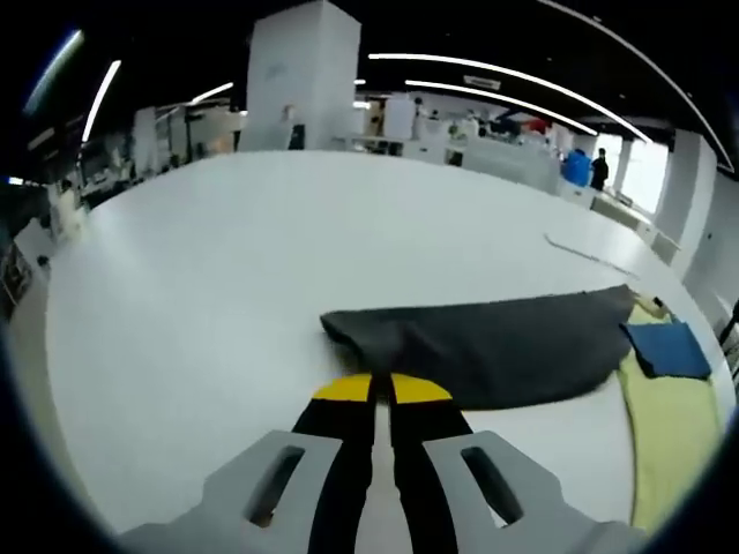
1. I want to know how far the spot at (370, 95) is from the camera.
Approx. 451 centimetres
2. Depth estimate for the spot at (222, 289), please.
Approx. 23 centimetres
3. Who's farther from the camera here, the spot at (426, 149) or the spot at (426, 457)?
The spot at (426, 149)
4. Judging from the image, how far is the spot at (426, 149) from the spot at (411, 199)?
Approx. 190 centimetres
